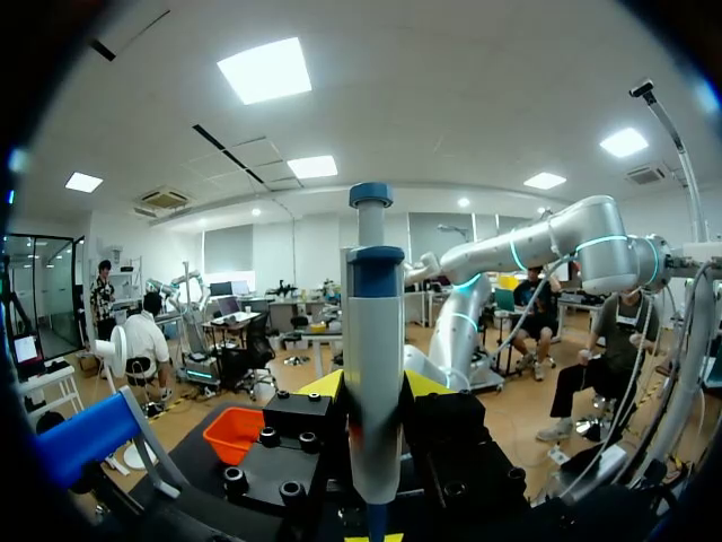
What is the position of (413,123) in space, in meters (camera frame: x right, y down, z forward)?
(0.414, -1.599, 2.001)

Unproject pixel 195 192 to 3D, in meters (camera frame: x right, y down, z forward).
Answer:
(-2.812, -1.438, 2.852)

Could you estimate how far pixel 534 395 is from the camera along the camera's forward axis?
5.566 feet

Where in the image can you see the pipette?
(373,374)

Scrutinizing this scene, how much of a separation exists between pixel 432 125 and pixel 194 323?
3.46m

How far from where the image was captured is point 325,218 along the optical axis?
5.12 m

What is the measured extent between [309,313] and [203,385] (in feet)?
7.64

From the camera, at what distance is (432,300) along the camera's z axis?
15.911ft

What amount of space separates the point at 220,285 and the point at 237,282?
463 millimetres

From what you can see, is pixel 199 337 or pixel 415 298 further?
pixel 415 298

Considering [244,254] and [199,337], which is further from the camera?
[244,254]

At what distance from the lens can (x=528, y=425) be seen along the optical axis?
4.297ft

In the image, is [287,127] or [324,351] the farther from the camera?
[324,351]

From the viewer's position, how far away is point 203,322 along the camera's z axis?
8.074 ft

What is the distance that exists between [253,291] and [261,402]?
3672 millimetres

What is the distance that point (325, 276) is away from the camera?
5.13 meters

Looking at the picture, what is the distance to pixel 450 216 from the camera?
5293 mm

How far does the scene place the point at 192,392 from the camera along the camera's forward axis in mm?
1869
